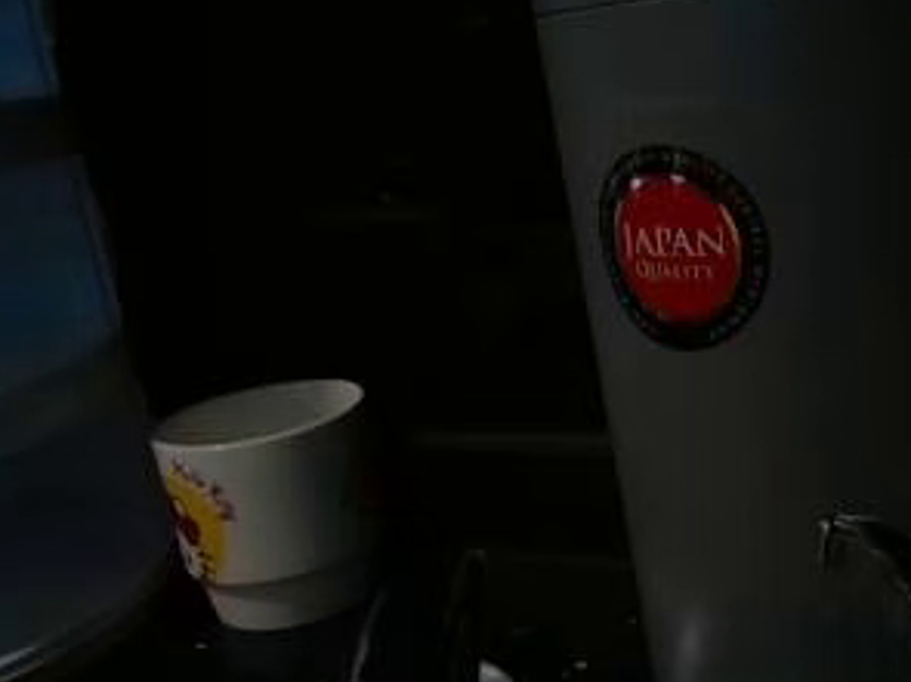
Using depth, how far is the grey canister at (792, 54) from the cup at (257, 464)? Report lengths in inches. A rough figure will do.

around 10 in

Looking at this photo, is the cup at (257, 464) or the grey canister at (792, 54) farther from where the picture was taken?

the cup

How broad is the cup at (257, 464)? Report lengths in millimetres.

around 74 mm

